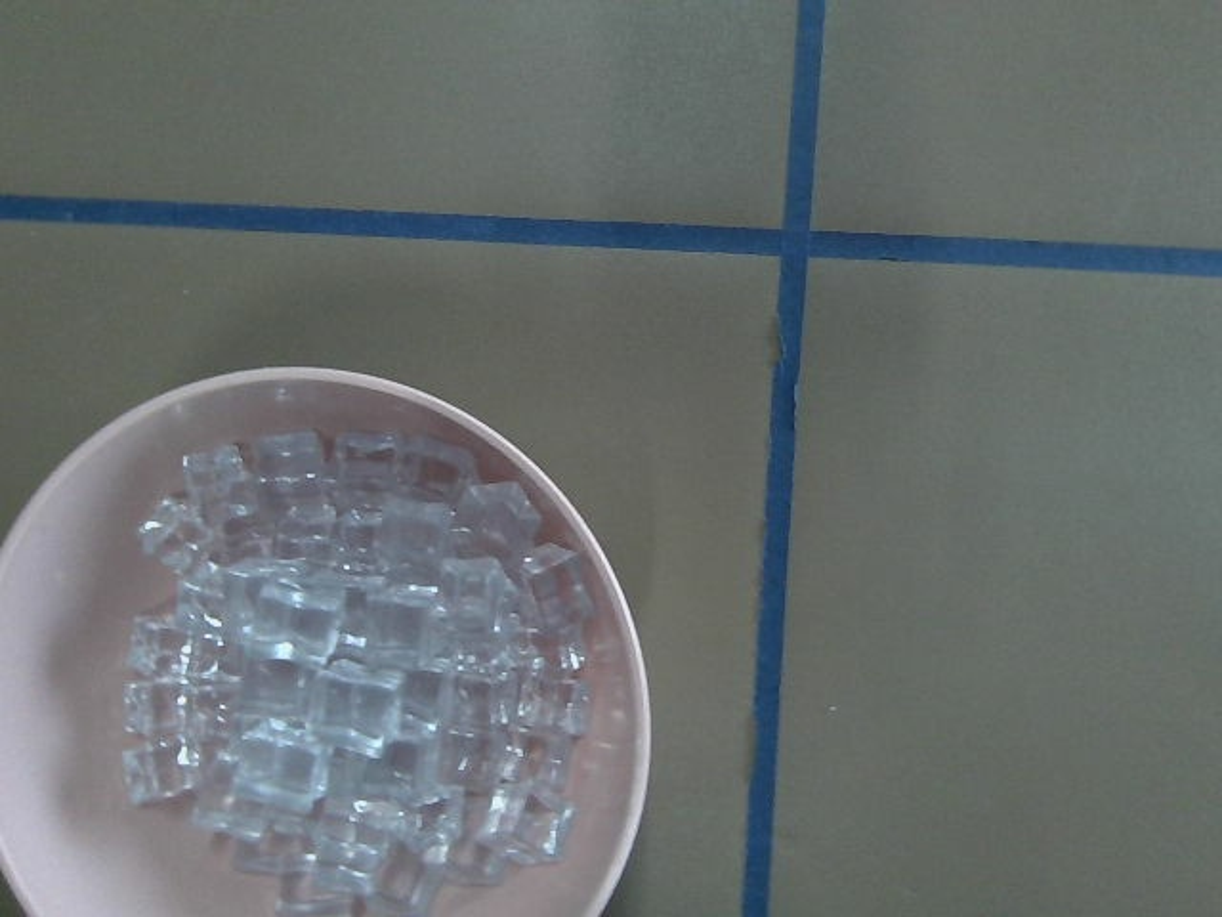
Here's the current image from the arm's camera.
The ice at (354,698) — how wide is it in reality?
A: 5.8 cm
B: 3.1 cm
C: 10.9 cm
B
